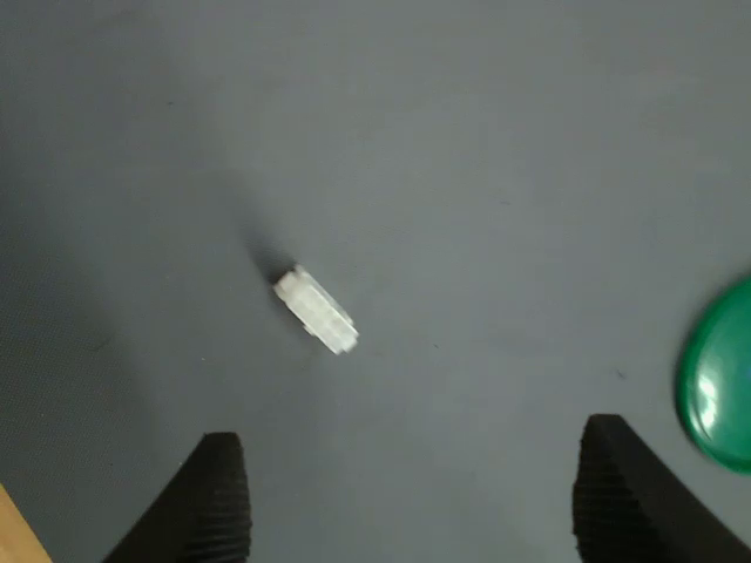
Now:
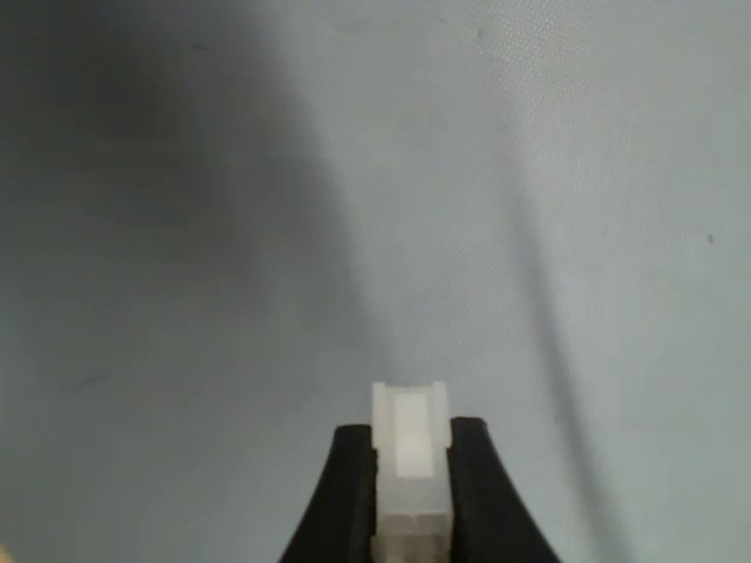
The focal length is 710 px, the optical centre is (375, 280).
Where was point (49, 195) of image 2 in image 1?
[75, 205]
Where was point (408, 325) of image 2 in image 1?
[326, 281]
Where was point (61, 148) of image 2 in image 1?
[84, 171]
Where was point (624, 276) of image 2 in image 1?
[463, 234]
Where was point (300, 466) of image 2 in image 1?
[260, 403]
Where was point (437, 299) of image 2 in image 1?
[343, 261]
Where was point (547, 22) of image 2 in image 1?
[386, 73]
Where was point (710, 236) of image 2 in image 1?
[511, 202]
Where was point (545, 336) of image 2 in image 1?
[419, 282]
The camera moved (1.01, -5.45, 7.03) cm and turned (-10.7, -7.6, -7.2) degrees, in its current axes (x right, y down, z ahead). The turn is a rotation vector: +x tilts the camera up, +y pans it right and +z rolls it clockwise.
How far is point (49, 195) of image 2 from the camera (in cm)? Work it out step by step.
Match in image 1: (75, 205)
Lens distortion: small
Without the rotation = (75, 205) rotated by (10.7, 7.6, 7.2) degrees = (191, 42)
Shift in y = 42 - 195 = -153 px
Pixels from centre = 42 - 280 = -238 px
Depth = (focal length × move down - pixels from centre × move ahead) / shift = (710 × (-5.45) - (-238) × 7.03) / (-153) = (-3869.5 - (-1673.14)) / (-153) = -2196.36 / (-153) = 14.4 cm
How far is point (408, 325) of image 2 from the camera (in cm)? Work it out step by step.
Match in image 1: (326, 281)
Lens distortion: small
Without the rotation = (326, 281) rotated by (10.7, 7.6, 7.2) degrees = (429, 147)
Shift in y = 147 - 325 = -178 px
Pixels from centre = 147 - 280 = -133 px
Depth = (focal length × move down - pixels from centre × move ahead) / shift = (710 × (-5.45) - (-133) × 7.03) / (-178) = (-3869.5 - (-934.99)) / (-178) = -2934.51 / (-178) = 16.5 cm
